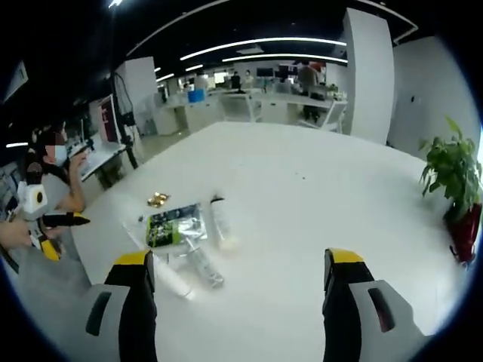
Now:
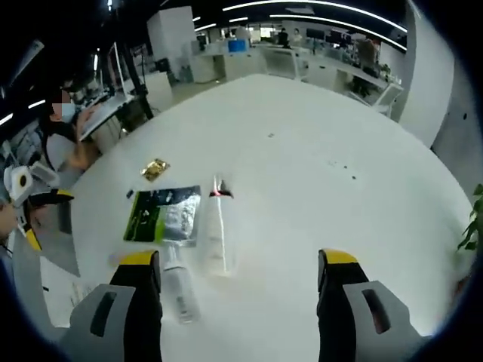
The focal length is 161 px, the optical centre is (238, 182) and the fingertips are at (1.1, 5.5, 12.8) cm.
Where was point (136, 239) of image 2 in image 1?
[157, 245]
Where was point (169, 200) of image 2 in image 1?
[178, 216]
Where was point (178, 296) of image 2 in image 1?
[205, 264]
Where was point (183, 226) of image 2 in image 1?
[195, 229]
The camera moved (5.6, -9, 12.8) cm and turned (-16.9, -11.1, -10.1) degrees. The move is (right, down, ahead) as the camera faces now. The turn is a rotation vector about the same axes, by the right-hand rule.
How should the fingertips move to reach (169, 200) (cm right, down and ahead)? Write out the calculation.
Match in image 1: (178, 216)
Lens distortion: small
Corrected for the turn = (178, 216) rotated by (16.9, 11.1, 10.1) degrees = (211, 160)
Disparity in x = 211 − 169 = 42 px
Pixels from centre = 211 − 238 = -27 px
Depth = (focal length × move right − pixels from centre × move ahead) / disparity = (161 × 5.6 − (-27) × 12.8) / 42 = (901.6 − (-345.6)) / 42 = 1247.2 / 42 = 29.7 cm
Right of the camera ≈ -13.8 cm
Down from the camera ≈ 3.8 cm
From the fingertips = (right, down, depth) − fingertips = (-13.8, 3.8, 29.7) − (1.1, 5.5, 12.8) = (-14.9, -1.7, 16.9) cm
Would the fingertips close on that exact spot? no
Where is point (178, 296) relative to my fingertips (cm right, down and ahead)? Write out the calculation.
Match in image 1: (205, 264)
Lens distortion: too large to triangulate
Estimated depth ≈ 15.9 cm
Right of the camera ≈ -7.9 cm
Down from the camera ≈ 15.0 cm
From the fingertips = (right, down, depth) − fingertips = (-7.9, 15.0, 15.9) − (1.1, 5.5, 12.8) = (-9.0, 9.5, 3.1) cm
Would the fingertips close on that exact spot? no
